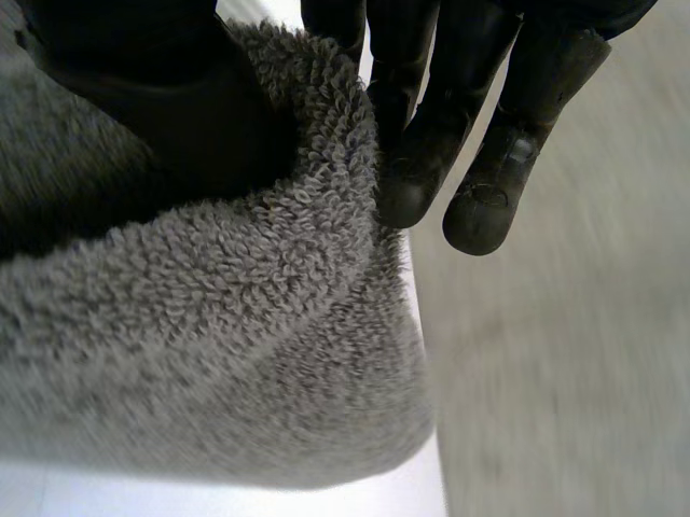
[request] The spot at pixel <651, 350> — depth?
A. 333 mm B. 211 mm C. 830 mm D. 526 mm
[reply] D.
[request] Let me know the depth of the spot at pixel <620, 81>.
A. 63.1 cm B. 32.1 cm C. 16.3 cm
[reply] A.
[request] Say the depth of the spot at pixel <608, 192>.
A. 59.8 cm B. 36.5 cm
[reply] A.
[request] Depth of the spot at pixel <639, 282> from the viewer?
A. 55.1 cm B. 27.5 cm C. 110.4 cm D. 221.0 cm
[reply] A.
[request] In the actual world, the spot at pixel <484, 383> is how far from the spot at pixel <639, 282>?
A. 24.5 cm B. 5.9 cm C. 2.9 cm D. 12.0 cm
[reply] A.
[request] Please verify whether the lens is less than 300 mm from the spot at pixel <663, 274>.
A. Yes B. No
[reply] B.
